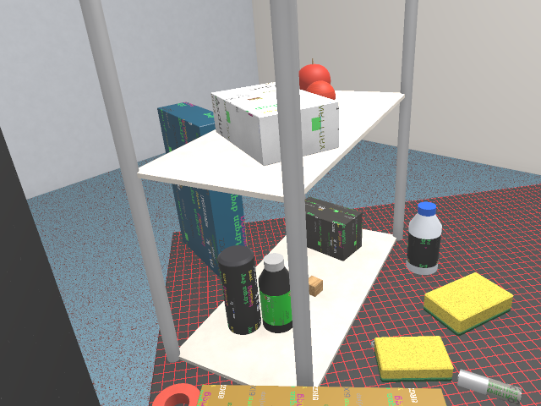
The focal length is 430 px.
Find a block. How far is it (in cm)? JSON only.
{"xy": [314, 286], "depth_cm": 72.8}
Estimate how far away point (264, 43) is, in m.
4.520
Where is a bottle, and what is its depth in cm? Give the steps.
Pixel: (423, 240)
Edge pixels: (421, 274), (427, 202)
Size in the image = √((427 - 421)² + (274 - 202)²) = 72 px
Physical size ≈ 13.1 cm
Distance from the camera = focal length · physical size / size in the image = 430 · 13.1 / 72 = 78.2 cm
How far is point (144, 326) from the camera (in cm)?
197.4
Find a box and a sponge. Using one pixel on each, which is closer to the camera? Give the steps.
Box: at (332, 228), depth ≈ 81.2 cm
Sponge: at (467, 303), depth ≈ 65.7 cm
Compare the depths: 65.7 < 81.2
Closer: sponge
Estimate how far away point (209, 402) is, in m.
0.500
